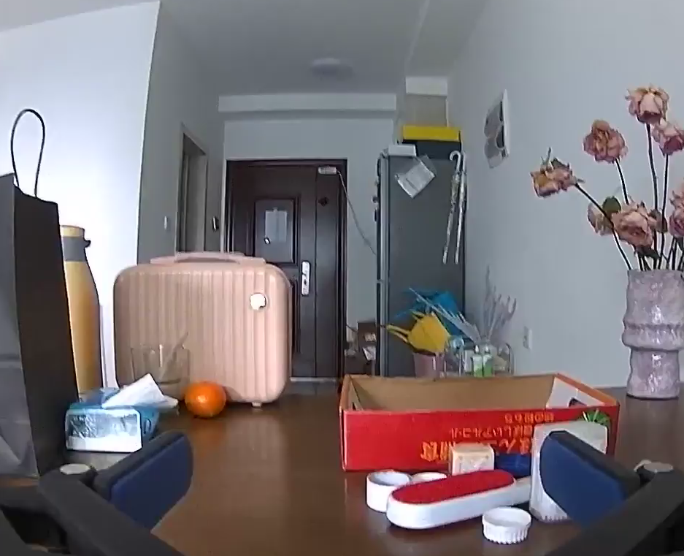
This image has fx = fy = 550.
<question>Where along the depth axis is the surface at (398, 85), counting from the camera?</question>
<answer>4.52 meters</answer>
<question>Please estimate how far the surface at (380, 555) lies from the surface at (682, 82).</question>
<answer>1.22 meters</answer>
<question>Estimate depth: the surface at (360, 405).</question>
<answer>0.78 meters</answer>
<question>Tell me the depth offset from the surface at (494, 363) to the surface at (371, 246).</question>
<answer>2.78 meters</answer>
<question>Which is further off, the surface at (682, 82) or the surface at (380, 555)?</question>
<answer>the surface at (682, 82)</answer>
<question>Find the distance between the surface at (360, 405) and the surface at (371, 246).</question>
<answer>4.37 meters</answer>
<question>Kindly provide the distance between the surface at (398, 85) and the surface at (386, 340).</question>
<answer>2.33 meters</answer>
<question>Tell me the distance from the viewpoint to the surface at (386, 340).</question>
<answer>3.47 meters</answer>
